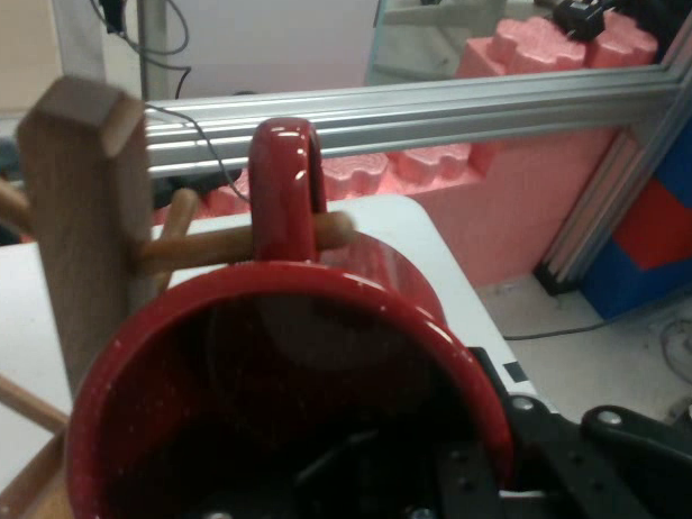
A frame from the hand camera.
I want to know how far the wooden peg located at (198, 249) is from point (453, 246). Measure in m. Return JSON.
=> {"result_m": 1.017}
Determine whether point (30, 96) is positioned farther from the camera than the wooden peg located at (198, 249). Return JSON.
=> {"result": true}
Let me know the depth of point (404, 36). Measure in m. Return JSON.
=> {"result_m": 1.934}
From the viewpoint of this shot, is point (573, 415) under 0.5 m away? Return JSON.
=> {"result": false}
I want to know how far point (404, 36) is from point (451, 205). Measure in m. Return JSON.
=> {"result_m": 1.017}
